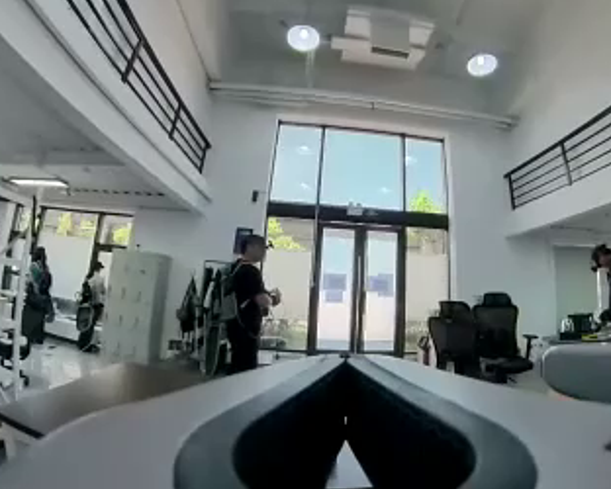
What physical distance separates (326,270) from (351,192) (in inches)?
61.40

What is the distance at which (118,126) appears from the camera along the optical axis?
2.448m

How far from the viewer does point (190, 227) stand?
5029 millimetres

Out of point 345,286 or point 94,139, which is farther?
point 345,286

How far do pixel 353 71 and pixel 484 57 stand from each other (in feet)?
8.329

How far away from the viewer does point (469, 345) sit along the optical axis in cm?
210.7

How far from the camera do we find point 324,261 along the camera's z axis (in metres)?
5.334

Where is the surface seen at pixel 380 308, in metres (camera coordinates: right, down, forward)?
(1.330, 1.161, 5.164)

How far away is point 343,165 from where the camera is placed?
5586 millimetres

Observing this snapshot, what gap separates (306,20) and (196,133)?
2.852m

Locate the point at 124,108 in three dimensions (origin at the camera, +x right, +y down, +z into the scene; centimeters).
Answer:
(-171.5, -121.2, 239.9)

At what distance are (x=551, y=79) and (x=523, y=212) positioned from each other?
251.5 centimetres

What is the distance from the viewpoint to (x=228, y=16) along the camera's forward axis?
176.95 inches

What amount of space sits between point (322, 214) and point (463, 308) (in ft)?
11.593

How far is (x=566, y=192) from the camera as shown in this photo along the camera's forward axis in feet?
11.453

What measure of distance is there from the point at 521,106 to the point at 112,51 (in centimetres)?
671.4

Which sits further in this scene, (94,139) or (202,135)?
(202,135)

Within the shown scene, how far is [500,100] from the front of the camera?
16.916 feet

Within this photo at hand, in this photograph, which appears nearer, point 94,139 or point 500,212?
point 94,139

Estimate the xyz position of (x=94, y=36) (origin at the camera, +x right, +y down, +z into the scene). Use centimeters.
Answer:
(-197.4, -180.2, 203.6)

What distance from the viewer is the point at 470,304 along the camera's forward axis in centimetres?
483.4
